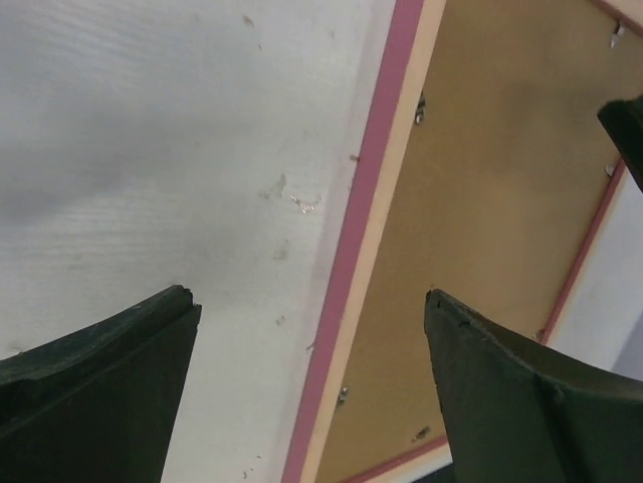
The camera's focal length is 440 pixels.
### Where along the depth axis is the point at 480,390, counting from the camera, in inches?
Roughly 3.8 inches

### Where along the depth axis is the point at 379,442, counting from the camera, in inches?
Roughly 15.4 inches

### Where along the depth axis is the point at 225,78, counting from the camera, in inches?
Roughly 7.8 inches

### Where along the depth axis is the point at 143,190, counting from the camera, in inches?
Roughly 7.7 inches

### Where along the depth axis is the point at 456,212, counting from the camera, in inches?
Roughly 12.7 inches

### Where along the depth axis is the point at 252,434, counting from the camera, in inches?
Roughly 11.9 inches

